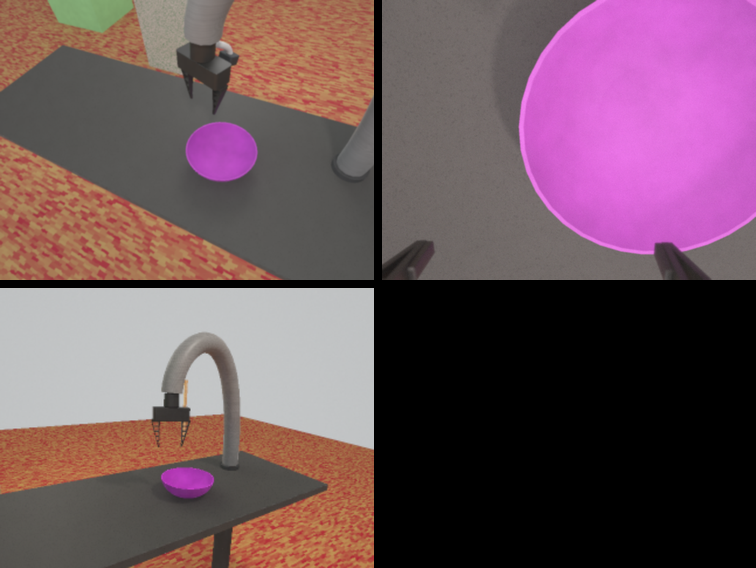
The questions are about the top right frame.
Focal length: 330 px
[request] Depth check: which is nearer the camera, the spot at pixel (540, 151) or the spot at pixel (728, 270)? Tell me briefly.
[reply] The spot at pixel (540, 151) is closest.
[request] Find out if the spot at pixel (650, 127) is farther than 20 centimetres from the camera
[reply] yes
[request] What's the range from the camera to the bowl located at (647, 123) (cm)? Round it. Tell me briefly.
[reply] Maybe 28 centimetres.
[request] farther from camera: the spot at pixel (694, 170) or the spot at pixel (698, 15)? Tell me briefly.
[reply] The spot at pixel (694, 170), I'd say.
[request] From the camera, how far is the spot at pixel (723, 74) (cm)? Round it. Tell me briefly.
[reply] It's 25 centimetres away.
